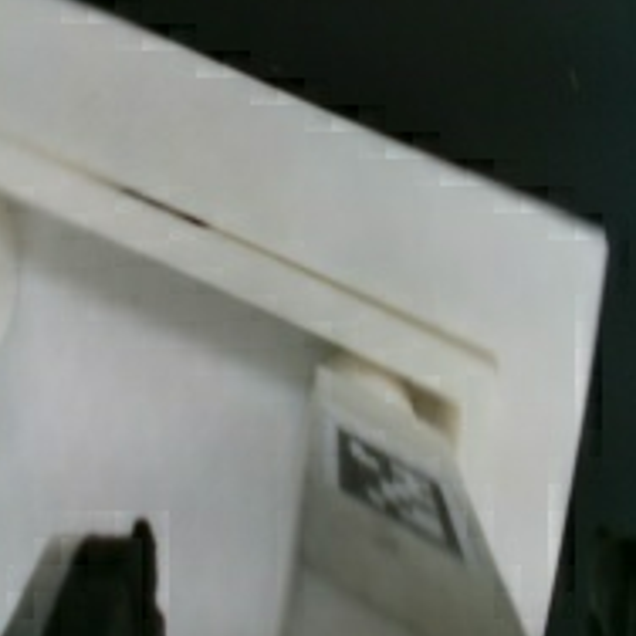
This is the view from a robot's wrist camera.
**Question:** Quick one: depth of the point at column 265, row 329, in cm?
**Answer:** It's about 14.9cm away.

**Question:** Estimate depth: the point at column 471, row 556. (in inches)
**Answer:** 3.5in or so.

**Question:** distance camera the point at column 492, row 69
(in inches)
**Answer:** 5.6in, roughly.

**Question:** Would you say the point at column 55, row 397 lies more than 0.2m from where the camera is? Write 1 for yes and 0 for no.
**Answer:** 0

